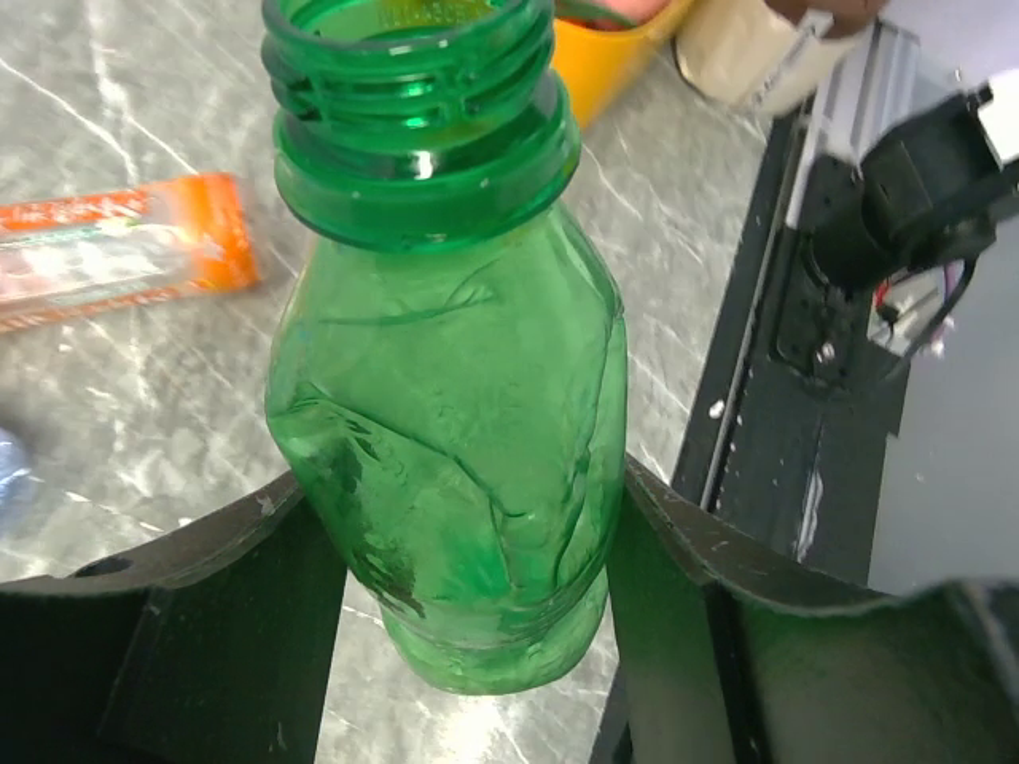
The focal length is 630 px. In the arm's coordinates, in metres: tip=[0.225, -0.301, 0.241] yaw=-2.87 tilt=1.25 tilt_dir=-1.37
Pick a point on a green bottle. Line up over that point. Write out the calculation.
Green bottle: at (446, 430)
Going straight down, the gripper lands at: (482, 459)
Error right in the picture ≈ -0.015 m
Error up in the picture ≈ -0.012 m (measured in the arm's xy plane; from this camera angle, the point appears above the landing spot)
Picture right, in the arm's axes = (cos(yaw), sin(yaw)) = (cos(-2.87), sin(-2.87)) = (-0.963, -0.268)
Picture up, in the arm's axes = (-sin(yaw), cos(yaw)) = (0.268, -0.963)
Move = error right × picture right + error up × picture up = -0.015 × (-0.963, -0.268) + (-0.012) × (0.268, -0.963) = (0.011, 0.016) m
New position = tip + move = (0.225, -0.301) + (0.011, 0.016) = (0.236, -0.285) m
Length of the move = √(0.011² + 0.016²) = 0.019 m
Lined up to begin with (within 0.02 m)? 0.019 < 0.02, so yes
